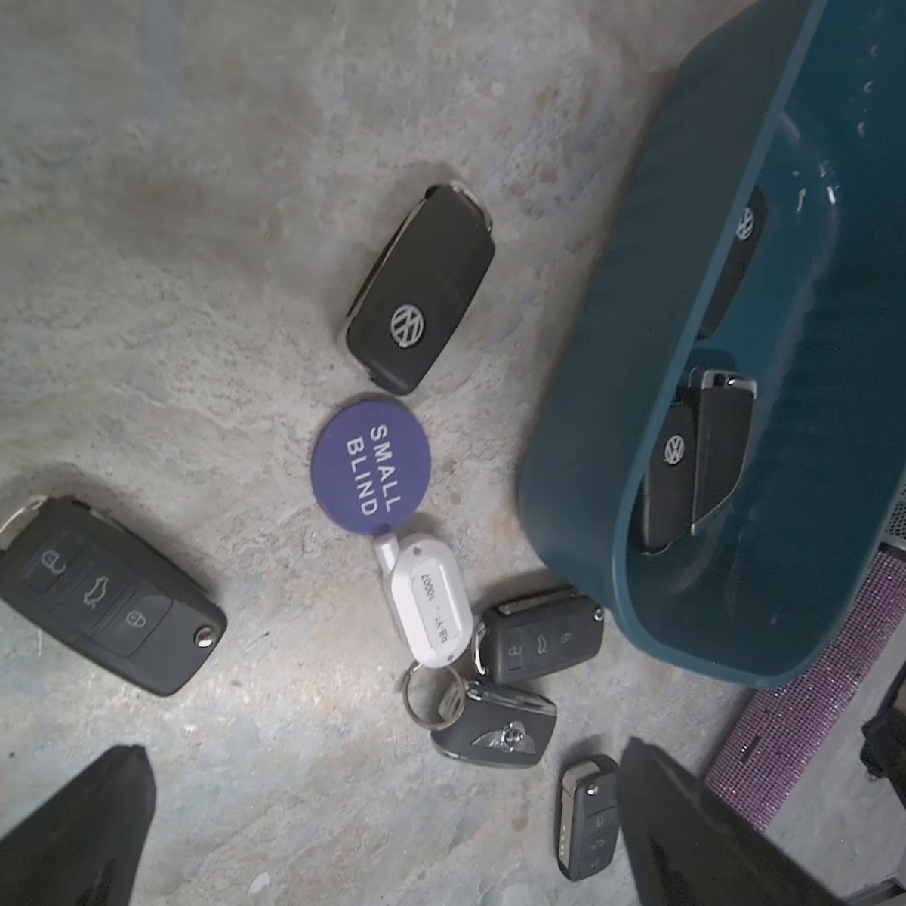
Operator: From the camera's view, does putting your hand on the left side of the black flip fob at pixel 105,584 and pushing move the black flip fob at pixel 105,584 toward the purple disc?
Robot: yes
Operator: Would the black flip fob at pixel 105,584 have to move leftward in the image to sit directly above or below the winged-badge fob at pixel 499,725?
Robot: no
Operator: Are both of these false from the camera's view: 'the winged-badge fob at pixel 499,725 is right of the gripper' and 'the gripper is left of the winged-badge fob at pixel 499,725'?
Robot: no
